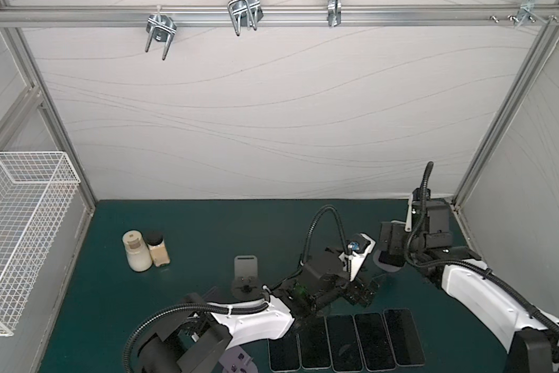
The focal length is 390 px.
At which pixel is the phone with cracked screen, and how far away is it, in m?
(372, 329), 0.953 m
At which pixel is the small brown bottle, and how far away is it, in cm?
(156, 244), 101.6 cm
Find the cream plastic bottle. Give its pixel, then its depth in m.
(139, 258), 1.053 m
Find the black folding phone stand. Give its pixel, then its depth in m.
(310, 269), 0.685 m
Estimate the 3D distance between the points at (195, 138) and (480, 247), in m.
0.914
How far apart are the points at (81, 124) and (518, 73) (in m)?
1.133
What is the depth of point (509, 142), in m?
1.057
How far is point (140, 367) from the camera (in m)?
0.539
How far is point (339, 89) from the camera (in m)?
0.971
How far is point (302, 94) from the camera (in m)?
0.977
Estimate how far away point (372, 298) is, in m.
0.778
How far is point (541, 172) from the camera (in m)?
0.928
